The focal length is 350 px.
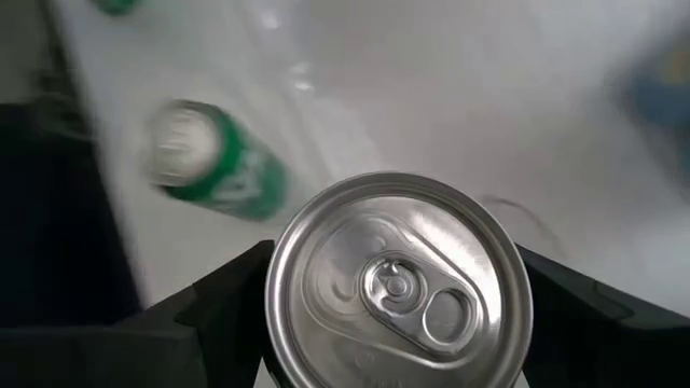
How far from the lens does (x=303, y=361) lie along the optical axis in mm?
75

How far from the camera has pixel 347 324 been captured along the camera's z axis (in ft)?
0.258

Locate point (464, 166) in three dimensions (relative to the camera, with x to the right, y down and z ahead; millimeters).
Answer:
(99, -25, 305)

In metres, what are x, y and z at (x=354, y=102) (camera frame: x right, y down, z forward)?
(0.003, -0.087, 0.332)

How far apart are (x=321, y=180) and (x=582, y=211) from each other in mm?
221

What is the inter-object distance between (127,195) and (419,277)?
14.29 inches

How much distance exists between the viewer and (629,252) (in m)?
0.272

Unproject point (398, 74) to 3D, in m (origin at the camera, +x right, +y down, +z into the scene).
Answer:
(0.045, -0.114, 0.331)

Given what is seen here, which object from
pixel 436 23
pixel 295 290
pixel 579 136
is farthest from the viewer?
pixel 436 23

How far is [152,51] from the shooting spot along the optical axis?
381 millimetres

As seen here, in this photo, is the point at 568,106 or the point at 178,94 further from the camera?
the point at 178,94

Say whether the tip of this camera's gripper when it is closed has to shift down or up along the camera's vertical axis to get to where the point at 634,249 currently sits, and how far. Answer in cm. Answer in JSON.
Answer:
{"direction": "down", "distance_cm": 2.4}

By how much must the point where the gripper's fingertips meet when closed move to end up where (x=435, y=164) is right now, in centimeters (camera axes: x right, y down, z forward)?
(6.4, -4.5, 20.0)

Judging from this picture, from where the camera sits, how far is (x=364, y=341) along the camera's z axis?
7.7 centimetres

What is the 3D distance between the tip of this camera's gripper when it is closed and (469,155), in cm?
22.4

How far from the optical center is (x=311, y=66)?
13.67 inches

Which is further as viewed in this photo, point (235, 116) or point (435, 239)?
point (235, 116)

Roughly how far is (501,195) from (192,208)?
284mm

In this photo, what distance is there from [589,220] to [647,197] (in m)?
0.048

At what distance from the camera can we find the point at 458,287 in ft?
0.260

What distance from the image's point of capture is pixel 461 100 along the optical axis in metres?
0.317

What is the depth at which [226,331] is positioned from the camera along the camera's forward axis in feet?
0.232

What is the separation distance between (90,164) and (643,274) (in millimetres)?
519

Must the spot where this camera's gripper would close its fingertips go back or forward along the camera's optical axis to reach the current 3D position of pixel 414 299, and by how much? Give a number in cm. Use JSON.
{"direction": "back", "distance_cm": 2.8}

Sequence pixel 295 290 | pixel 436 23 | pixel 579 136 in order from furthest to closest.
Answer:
pixel 436 23, pixel 579 136, pixel 295 290

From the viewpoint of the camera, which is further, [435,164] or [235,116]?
[235,116]

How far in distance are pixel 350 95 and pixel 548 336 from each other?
291 mm
